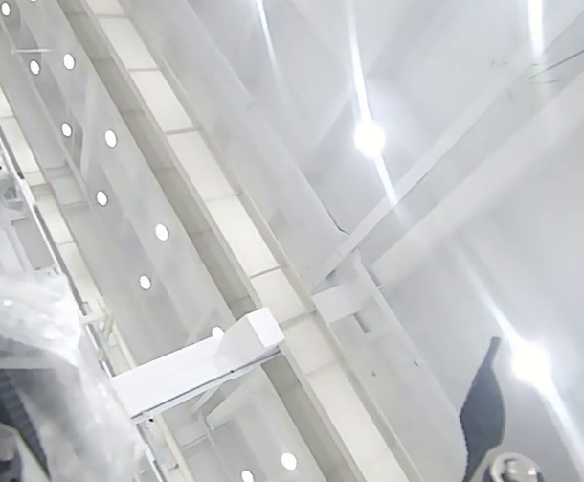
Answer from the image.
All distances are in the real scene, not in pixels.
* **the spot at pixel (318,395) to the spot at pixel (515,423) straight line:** 19.3 feet.
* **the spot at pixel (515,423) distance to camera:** 0.3 feet.
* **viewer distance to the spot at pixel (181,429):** 24.0 feet.
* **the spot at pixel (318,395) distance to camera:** 18.5 feet.
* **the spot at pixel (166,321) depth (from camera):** 24.1 feet.
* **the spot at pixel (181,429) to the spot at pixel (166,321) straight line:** 6.2 feet.
